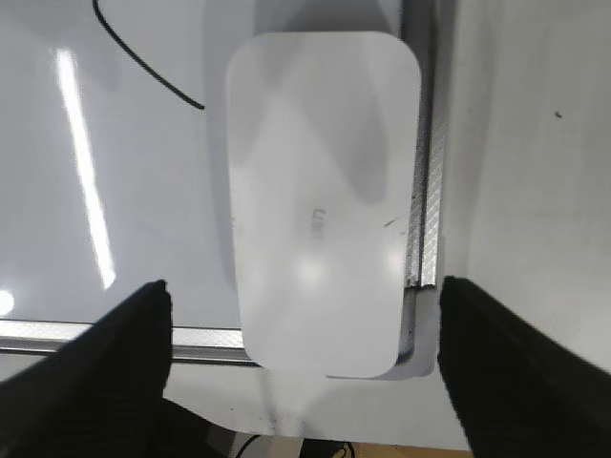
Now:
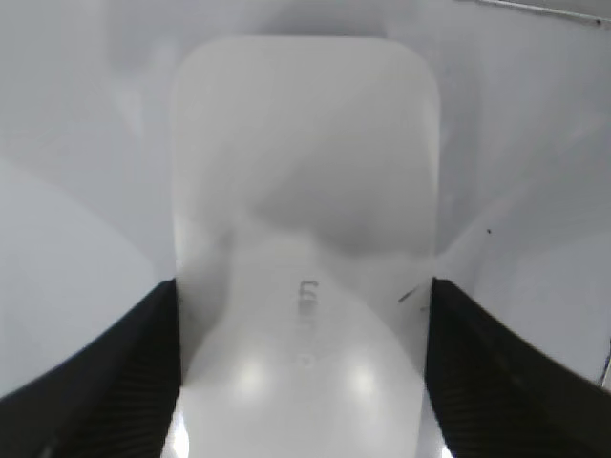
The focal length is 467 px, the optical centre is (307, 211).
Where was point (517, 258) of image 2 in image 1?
out of view
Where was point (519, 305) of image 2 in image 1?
out of view
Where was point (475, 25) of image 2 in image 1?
out of view
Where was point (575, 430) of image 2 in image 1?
on the gripper
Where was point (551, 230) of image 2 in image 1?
out of view
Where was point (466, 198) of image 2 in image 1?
out of view
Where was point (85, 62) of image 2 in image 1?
out of view
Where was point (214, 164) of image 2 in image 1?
out of view
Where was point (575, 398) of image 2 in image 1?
on the gripper
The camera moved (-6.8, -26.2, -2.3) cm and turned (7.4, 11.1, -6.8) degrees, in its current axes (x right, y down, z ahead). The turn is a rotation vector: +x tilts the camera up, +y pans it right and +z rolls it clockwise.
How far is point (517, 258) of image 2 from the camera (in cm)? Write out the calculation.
Same point in image 1: out of view, so can't triangulate
Depth ≈ 14.2 cm
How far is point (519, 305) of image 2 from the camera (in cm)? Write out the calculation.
Same point in image 1: out of view, so can't triangulate
Depth ≈ 14.6 cm
